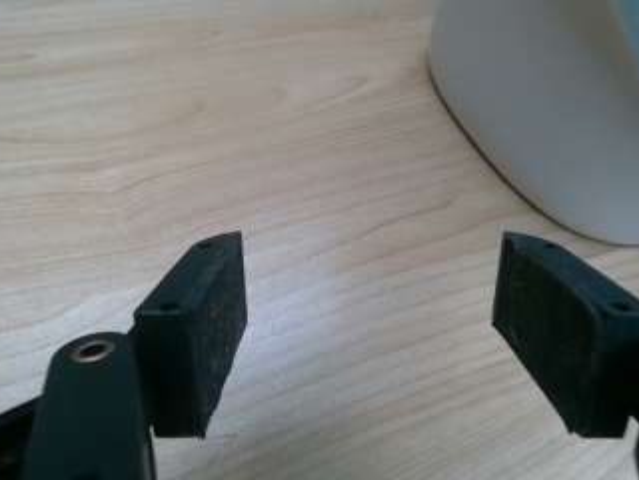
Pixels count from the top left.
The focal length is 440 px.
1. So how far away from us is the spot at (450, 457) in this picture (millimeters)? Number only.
137
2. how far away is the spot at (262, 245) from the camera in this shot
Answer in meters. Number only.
0.176
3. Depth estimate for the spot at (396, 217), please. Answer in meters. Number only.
0.191
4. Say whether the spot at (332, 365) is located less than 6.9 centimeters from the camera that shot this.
no
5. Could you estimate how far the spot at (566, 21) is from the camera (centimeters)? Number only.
15.0
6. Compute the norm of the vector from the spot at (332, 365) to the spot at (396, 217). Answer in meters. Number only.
0.073
